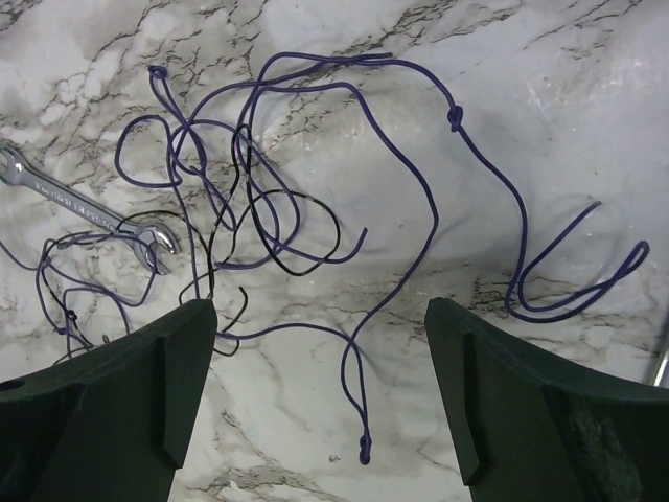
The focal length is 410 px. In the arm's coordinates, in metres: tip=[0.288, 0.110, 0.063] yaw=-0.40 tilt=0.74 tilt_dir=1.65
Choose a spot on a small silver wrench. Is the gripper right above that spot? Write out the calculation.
Small silver wrench: at (17, 172)
Going straight down, the gripper lands at: (364, 273)
Offset right in the image ≈ -0.235 m
Offset up in the image ≈ 0.046 m
Image right, in the arm's axes = (cos(yaw), sin(yaw)) = (cos(-0.40), sin(-0.40)) = (0.921, -0.389)
Image up, in the arm's axes = (-sin(yaw), cos(yaw)) = (0.389, 0.921)
Move = offset right · image right + offset up · image up = -0.235 · (0.921, -0.389) + 0.046 · (0.389, 0.921) = (-0.199, 0.134) m
New position = tip + move = (0.288, 0.110) + (-0.199, 0.134) = (0.089, 0.244) m
Length of the move = √((-0.199)² + 0.134²) = 0.240 m
Lined up (within 0.02 m)? 0.240 ≥ 0.02, so no
